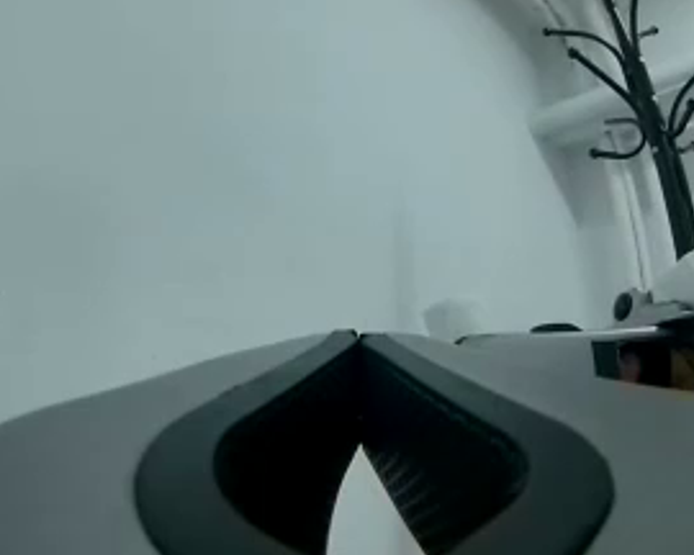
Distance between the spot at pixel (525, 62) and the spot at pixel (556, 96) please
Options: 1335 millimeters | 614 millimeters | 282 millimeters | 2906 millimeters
282 millimeters
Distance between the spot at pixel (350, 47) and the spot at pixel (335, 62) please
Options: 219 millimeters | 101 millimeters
101 millimeters
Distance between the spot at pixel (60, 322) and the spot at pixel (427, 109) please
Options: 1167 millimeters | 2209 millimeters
1167 millimeters
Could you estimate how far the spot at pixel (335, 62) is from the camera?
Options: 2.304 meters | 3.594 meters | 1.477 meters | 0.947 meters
0.947 meters
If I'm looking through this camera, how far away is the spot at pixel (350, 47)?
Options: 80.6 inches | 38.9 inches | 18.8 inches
38.9 inches
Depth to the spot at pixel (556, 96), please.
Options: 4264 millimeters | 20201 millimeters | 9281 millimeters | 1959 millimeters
1959 millimeters
